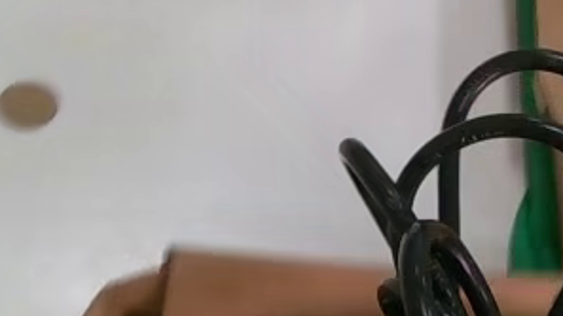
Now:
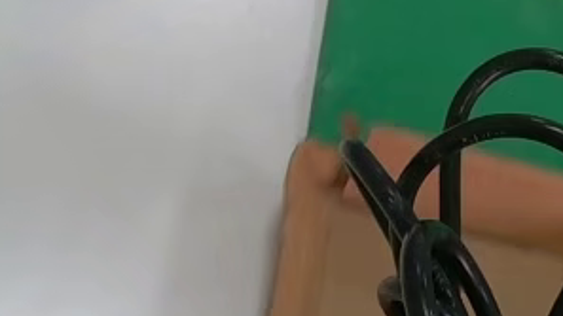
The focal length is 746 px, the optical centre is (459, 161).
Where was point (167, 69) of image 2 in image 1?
out of view
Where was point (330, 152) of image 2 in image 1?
out of view
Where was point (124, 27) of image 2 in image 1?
out of view
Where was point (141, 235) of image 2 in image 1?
out of view
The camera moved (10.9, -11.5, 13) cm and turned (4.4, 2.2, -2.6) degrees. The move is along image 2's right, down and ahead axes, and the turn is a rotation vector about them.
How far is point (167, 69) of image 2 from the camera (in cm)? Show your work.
Same point in image 1: out of view, so can't triangulate
Depth by eye ≈ 39.8 cm
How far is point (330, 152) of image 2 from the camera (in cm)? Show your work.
Same point in image 1: out of view, so can't triangulate
Depth by eye ≈ 35.6 cm
